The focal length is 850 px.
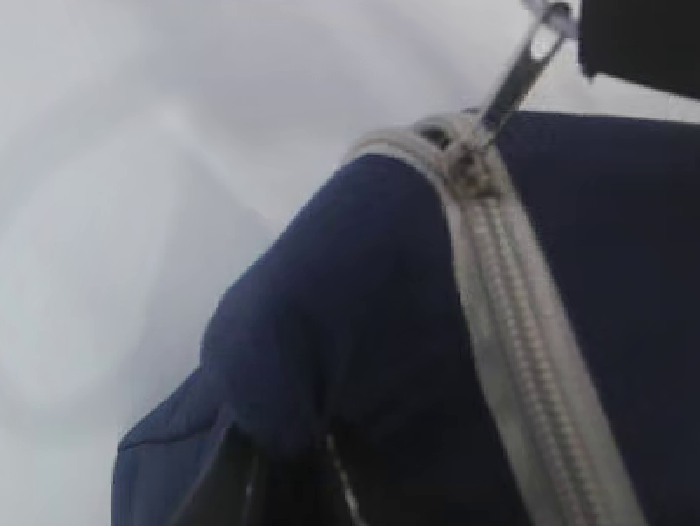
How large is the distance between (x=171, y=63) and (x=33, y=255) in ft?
0.310

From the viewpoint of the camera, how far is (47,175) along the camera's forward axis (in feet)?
0.997

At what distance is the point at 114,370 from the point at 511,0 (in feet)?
0.750

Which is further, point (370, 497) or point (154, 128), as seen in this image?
point (154, 128)

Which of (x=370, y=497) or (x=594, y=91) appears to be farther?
(x=594, y=91)

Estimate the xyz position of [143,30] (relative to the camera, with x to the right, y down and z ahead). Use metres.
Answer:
(-0.082, -0.092, 0.335)

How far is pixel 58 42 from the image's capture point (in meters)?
0.325

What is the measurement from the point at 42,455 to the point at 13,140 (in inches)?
4.58

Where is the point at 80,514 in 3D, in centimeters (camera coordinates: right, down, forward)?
(-8.5, 7.9, 26.5)

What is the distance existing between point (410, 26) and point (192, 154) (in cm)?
10.9

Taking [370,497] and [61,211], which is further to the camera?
[61,211]

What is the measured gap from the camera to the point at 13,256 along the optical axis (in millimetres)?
290

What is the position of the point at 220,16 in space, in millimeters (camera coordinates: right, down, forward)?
(-53, -100, 344)

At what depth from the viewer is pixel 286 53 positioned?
34.3 cm

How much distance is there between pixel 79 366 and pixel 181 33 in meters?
0.140

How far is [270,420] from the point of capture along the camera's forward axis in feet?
0.343

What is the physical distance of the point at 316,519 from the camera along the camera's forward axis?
0.102m

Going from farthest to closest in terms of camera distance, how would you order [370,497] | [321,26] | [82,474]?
[321,26] → [82,474] → [370,497]

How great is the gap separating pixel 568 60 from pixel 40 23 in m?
0.217

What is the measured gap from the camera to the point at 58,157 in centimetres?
30.7

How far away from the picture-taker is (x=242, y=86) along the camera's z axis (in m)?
0.334

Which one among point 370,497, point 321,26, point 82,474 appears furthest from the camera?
point 321,26

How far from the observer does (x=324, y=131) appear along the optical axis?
333 mm
